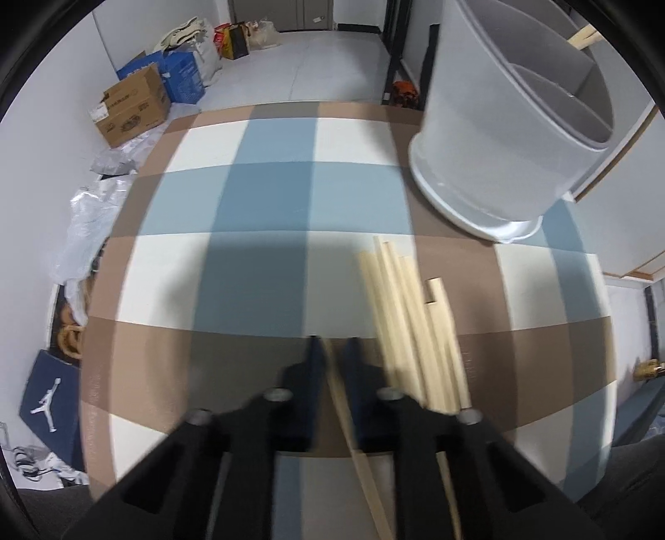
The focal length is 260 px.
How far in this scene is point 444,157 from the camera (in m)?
0.126

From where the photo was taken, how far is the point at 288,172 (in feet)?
0.555

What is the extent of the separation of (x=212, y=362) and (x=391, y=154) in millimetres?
191

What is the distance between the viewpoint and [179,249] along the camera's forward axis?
0.145 meters

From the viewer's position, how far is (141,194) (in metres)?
0.161

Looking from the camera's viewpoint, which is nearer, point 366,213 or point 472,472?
point 472,472

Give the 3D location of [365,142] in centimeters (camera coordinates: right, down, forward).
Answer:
(2.8, -11.5, 18.5)

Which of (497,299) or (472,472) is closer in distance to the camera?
(472,472)

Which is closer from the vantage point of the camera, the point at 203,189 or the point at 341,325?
the point at 341,325

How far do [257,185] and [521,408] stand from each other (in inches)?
9.06

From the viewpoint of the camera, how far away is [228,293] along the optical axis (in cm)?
13.6

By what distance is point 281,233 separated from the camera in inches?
5.94

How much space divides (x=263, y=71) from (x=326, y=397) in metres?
1.512

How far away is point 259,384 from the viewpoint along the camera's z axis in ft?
0.393

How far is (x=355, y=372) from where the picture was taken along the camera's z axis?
3.67 inches

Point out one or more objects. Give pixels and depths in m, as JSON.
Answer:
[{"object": "checked table", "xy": [265, 200], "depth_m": 0.160}]

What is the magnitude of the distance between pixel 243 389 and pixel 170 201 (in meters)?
0.145

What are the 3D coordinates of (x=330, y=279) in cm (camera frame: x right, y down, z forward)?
(-0.1, -0.2, 14.2)
